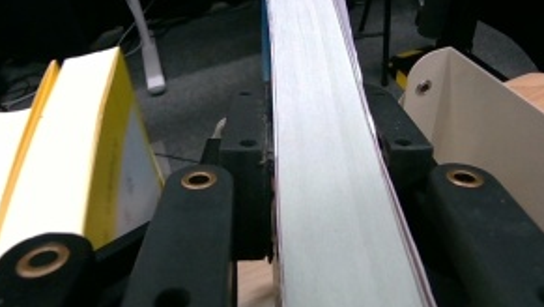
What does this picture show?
A black gripper is positioned around a thick stack of pale pages that looks like a book, with a yellow-edged item to the left and a cream-coloured object to the right.

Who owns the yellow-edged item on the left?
The photo doesn't show who owns it.

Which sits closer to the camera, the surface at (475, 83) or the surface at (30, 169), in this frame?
The surface at (30, 169), I think.

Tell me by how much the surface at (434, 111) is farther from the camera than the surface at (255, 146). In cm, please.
It's 15.1 cm farther away.

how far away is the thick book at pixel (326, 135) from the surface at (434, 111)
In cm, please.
Close to 17.2 cm.

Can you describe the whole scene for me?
Black gripper parts with brass-coloured rings sit on both sides of a thick, pale block of pages running up the middle of the view. A yellow and white book-like item is on the left, and a cream piece with a small metal-rimmed hole is on the right. Behind them is a dark grey floor with a light-coloured furniture leg and some cables.

